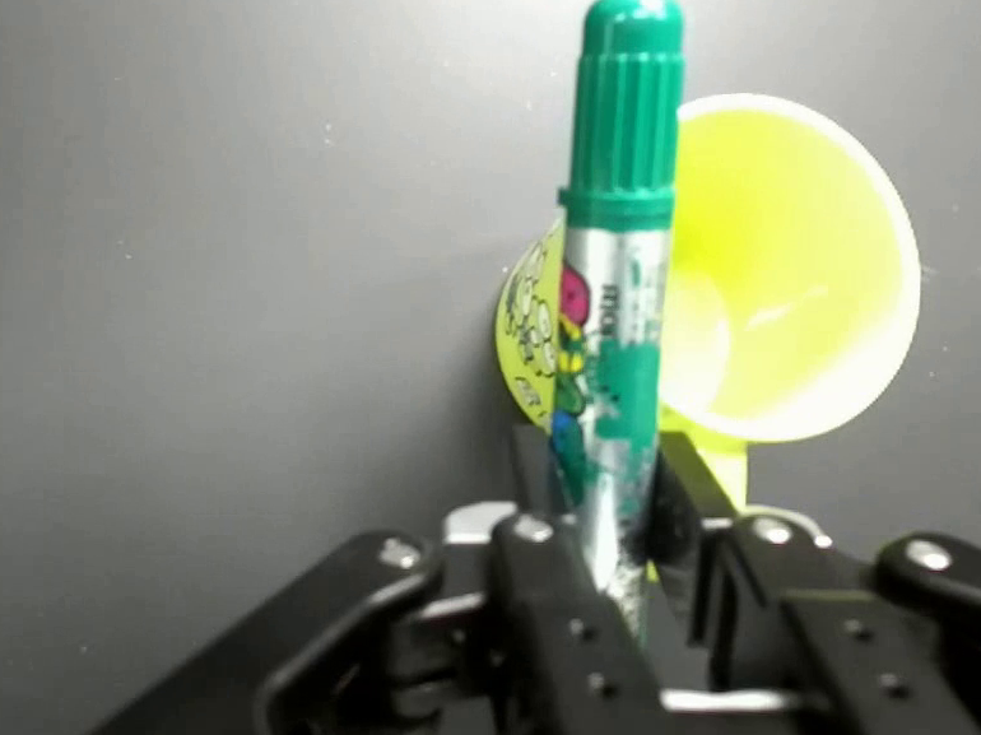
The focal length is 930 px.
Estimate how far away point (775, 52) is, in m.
0.348
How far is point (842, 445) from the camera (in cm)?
33.2
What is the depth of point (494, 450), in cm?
30.7
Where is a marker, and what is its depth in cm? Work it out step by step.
Location: (631, 65)
Edges: (559, 307), (661, 315)
Size in the image = sqrt((661 - 559)^2 + (315 - 307)^2) = 102 px
Physical size: about 1.6 cm
Depth = focal length * physical size / size in the image = 930 * 1.6 / 102 = 14.6 cm
